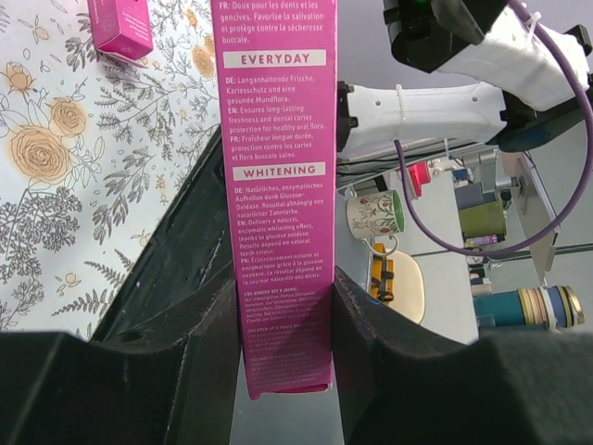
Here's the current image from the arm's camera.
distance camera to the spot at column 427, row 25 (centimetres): 26.9
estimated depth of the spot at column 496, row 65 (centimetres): 33.8
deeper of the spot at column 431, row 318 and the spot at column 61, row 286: spot at column 431, row 318
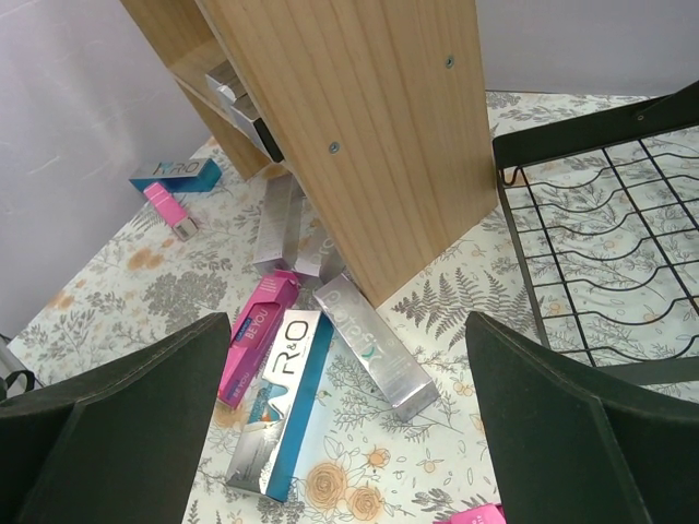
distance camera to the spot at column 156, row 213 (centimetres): 78.2
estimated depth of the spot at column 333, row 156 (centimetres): 34.8
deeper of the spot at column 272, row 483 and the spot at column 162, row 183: spot at column 162, row 183
